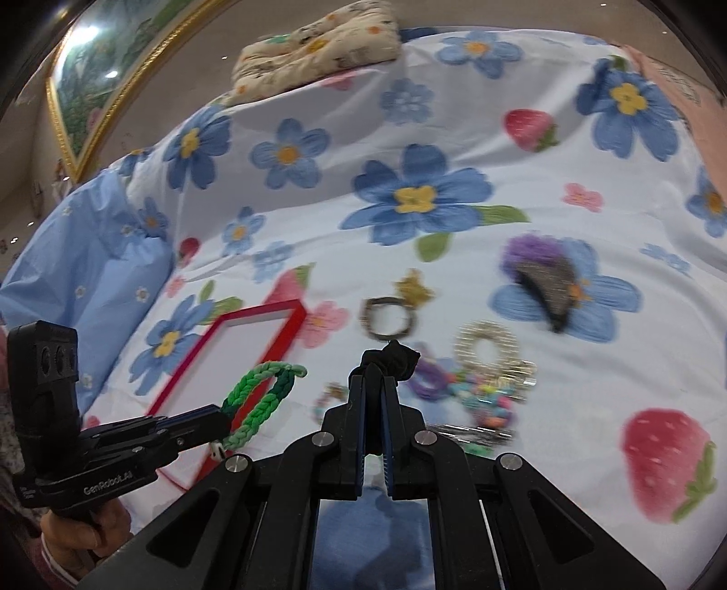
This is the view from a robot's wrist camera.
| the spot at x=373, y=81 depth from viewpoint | 423 millimetres |
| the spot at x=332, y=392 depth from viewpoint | 272 millimetres |
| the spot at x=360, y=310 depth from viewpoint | 349 millimetres |
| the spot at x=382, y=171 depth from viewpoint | 519 millimetres |
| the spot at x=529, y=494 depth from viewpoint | 54 millimetres |
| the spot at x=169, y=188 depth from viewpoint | 595 millimetres |
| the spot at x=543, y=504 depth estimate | 49 millimetres |
